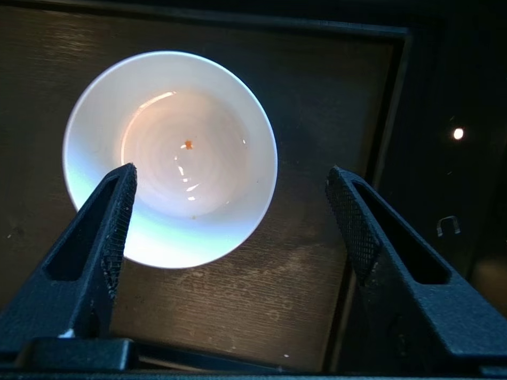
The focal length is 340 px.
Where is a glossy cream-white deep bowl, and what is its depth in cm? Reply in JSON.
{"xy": [168, 116], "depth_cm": 22.9}
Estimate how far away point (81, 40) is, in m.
0.23
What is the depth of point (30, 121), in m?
0.25
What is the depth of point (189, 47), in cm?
22.7
